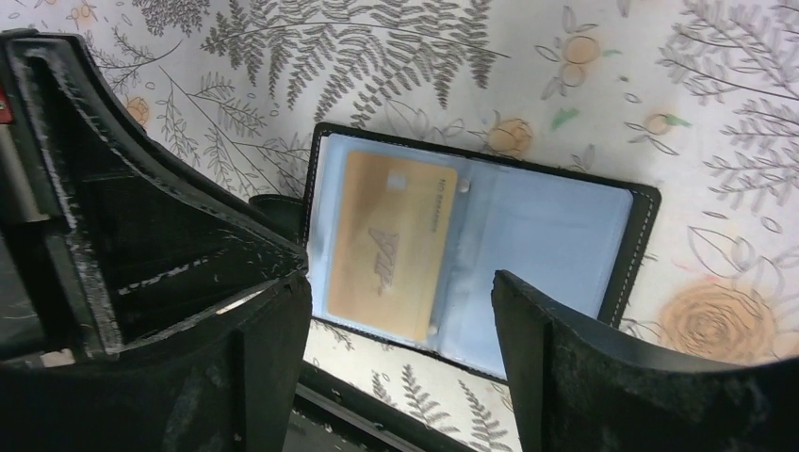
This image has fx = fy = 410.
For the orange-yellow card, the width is 5 centimeters.
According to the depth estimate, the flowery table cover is 16 centimeters from the camera.
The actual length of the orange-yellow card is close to 9 centimeters.
